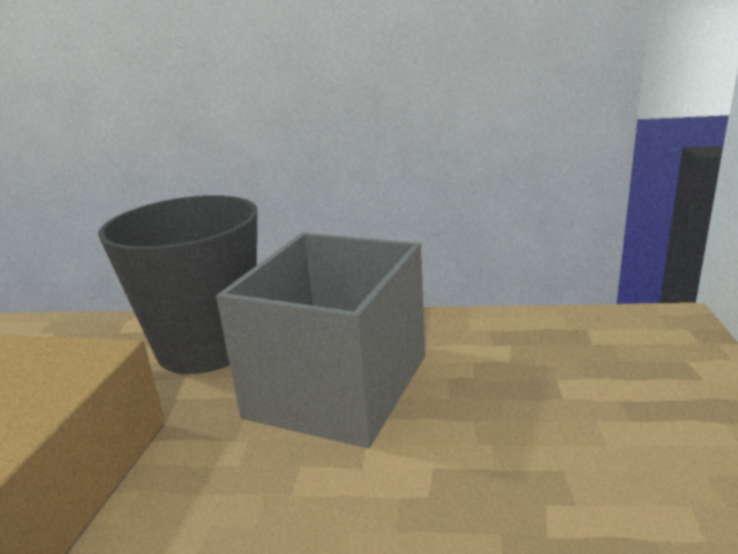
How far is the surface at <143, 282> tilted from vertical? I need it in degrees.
9

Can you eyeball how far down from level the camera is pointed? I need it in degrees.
25

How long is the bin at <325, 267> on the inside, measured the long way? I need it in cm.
8

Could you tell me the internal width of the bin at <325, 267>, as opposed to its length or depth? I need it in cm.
7

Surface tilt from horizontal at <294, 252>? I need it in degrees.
89

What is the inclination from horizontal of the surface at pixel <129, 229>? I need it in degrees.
81

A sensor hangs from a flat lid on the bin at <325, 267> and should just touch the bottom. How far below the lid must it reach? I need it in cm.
7

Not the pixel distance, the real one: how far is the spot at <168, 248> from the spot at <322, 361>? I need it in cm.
10

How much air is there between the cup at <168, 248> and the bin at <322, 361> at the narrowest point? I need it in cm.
2

